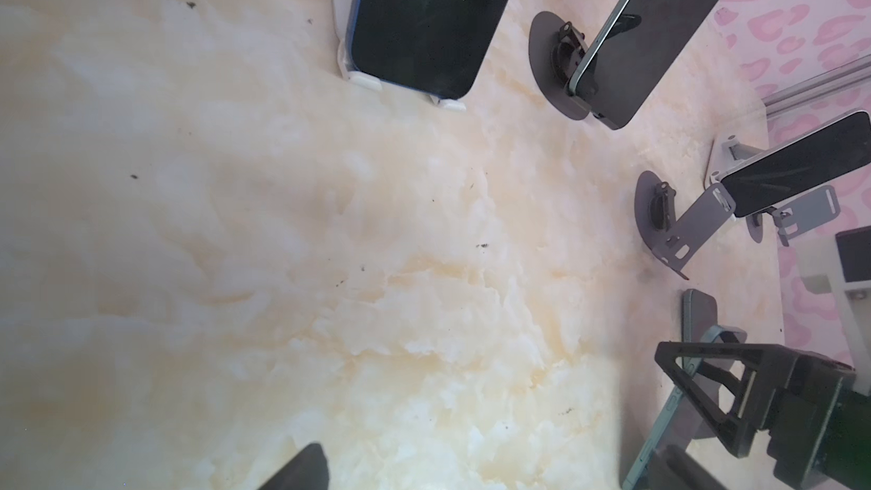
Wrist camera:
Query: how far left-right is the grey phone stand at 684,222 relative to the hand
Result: About 183 mm to the right.
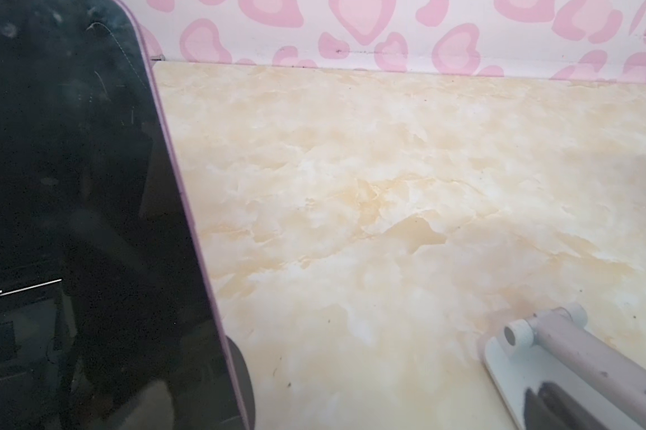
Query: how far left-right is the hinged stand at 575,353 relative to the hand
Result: About 104 mm to the right.
